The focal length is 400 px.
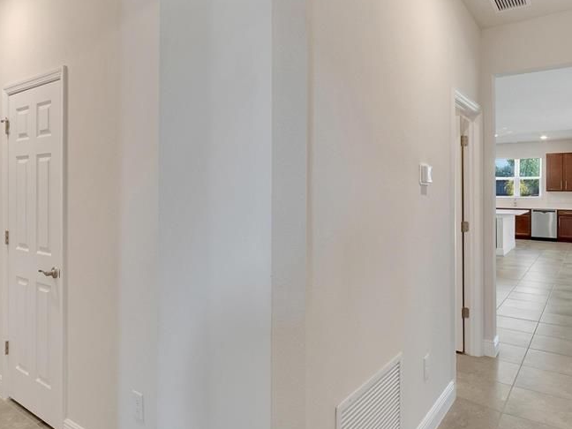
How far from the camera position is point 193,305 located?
1.29 meters

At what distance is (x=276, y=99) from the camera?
1111 millimetres

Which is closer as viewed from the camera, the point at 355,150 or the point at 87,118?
the point at 355,150

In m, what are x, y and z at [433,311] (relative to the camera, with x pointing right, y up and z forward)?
(0.88, -0.57, 2.39)

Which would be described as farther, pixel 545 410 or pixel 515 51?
pixel 515 51

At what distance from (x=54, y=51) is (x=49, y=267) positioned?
1.29 meters

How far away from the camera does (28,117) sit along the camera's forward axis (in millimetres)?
2504

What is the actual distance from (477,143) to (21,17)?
352 cm

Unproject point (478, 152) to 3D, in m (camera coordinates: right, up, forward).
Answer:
(1.63, 0.53, 3.30)

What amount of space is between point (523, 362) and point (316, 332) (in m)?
2.84

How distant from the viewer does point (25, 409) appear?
2.67 meters

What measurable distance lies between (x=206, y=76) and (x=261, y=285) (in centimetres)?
67

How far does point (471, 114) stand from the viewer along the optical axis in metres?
3.21

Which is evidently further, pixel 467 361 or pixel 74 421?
pixel 467 361

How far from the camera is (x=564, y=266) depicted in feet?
23.3

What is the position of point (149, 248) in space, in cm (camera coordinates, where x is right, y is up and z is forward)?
(-63, -15, 186)

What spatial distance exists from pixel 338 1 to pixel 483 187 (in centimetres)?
251

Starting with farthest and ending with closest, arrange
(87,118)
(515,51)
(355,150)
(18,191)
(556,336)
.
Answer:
(556,336) > (515,51) > (18,191) > (87,118) > (355,150)

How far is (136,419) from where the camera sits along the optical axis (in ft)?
6.43

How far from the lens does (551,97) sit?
18.6 ft

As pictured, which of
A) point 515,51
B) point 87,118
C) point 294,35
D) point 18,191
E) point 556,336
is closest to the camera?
point 294,35

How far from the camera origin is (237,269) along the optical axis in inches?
46.7

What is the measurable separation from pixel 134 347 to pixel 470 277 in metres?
2.69
